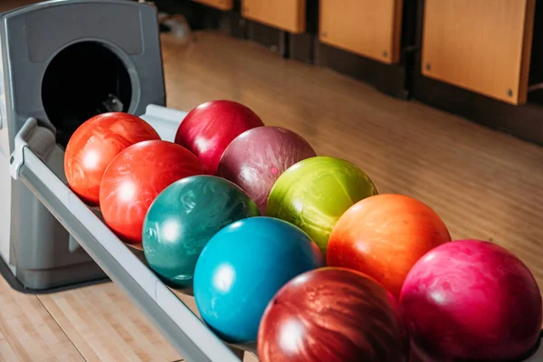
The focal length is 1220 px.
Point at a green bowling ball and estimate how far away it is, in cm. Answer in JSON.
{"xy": [189, 224], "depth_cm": 226.5}
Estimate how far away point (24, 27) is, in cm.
307.5
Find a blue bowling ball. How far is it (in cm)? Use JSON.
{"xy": [249, 273], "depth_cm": 207.3}
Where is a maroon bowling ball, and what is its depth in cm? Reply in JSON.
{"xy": [261, 159], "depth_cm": 252.6}
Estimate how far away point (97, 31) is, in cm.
318.2
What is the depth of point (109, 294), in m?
3.221
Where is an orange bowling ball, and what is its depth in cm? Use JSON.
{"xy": [385, 238], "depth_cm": 217.1}
